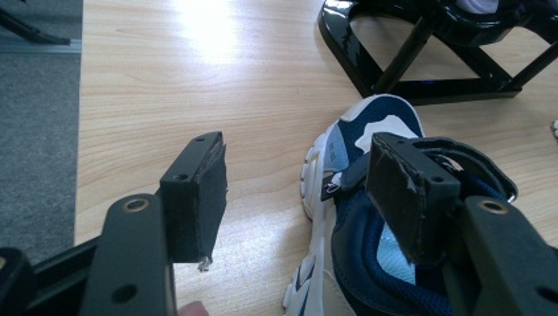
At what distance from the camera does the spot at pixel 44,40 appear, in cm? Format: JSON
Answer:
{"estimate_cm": 105.9}
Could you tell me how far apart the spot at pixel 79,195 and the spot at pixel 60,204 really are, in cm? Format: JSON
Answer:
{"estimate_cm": 78.3}
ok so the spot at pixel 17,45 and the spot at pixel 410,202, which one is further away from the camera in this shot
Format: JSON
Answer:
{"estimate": "spot at pixel 17,45"}
